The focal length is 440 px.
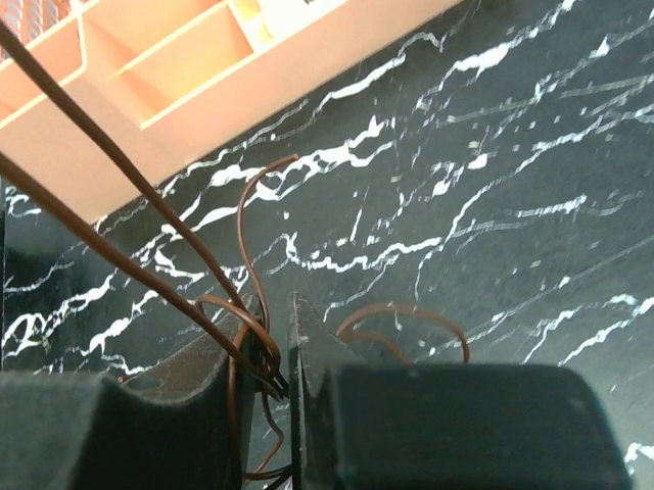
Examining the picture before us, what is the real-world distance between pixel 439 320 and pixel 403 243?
0.04 meters

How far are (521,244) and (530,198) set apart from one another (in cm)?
2.3

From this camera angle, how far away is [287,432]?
0.19 meters

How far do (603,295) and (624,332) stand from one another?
15mm

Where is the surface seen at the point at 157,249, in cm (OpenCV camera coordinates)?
(-10.4, 0.3, 26.5)

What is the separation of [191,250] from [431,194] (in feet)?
0.45

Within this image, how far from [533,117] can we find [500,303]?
97 millimetres

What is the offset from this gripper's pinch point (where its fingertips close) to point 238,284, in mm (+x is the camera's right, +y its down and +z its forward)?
(-29, 2, 86)

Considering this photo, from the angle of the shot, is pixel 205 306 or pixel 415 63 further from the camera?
pixel 415 63

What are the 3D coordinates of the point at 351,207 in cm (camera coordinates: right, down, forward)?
(1.2, -1.9, 23.3)

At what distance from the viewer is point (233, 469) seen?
96 mm

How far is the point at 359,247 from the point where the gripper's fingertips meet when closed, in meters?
0.08

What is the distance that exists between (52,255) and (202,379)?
28.3 cm

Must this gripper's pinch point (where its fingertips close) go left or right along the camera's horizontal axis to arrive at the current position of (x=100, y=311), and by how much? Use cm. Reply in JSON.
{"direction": "left", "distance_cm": 11.8}

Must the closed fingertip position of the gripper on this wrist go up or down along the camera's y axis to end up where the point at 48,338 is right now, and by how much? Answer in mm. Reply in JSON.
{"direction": "down", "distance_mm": 39}

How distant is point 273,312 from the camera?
0.22 meters

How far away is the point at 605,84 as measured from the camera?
21.7 centimetres

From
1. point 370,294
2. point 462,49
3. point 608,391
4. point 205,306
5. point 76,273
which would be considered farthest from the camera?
point 76,273

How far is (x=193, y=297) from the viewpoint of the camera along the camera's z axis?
24.0 centimetres

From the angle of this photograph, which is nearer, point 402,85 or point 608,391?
point 608,391

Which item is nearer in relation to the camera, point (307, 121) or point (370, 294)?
point (370, 294)

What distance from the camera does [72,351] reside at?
25.1cm

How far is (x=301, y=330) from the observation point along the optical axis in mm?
104

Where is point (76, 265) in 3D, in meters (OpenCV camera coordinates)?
(-0.168, 0.014, 0.284)

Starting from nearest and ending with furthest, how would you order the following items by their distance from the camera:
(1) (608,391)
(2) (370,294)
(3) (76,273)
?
(1) (608,391) < (2) (370,294) < (3) (76,273)

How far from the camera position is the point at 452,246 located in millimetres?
205

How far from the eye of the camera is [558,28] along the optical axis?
24.1 cm
